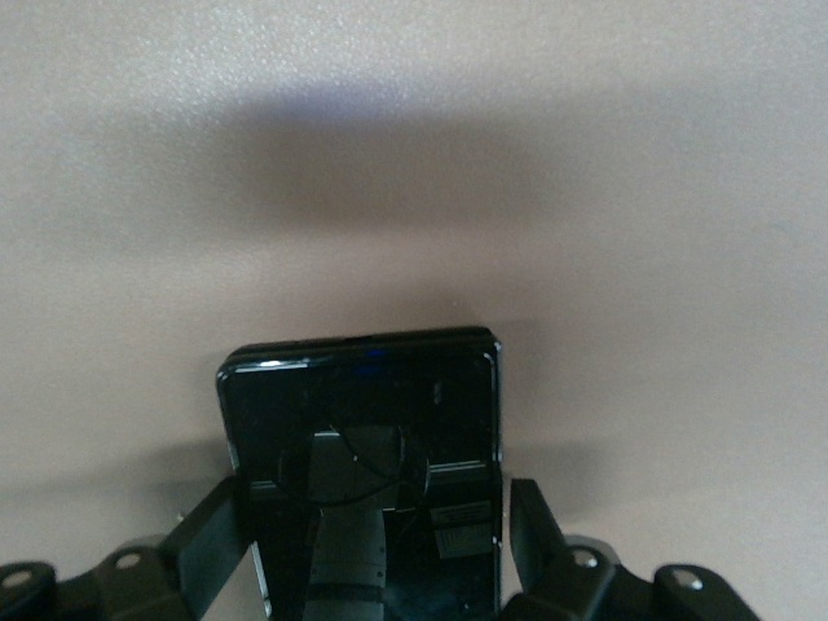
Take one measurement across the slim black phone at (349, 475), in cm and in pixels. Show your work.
Real size ≈ 7.2 cm
Edges: (241, 478), (500, 473)
Size in pixels = √((500 − 241)² + (478 − 473)²) = 259 px
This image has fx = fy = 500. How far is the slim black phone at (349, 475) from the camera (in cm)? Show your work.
Distance from the camera = focal length × real size ÷ size in pixels = 500 × 7.2 ÷ 259 = 13.9 cm
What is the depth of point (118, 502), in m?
0.143
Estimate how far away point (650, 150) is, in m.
0.122
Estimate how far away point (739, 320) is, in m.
0.140
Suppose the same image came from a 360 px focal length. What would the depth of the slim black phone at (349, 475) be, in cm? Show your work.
Distance from the camera = focal length × real size ÷ size in pixels = 360 × 7.2 ÷ 259 = 10.0 cm
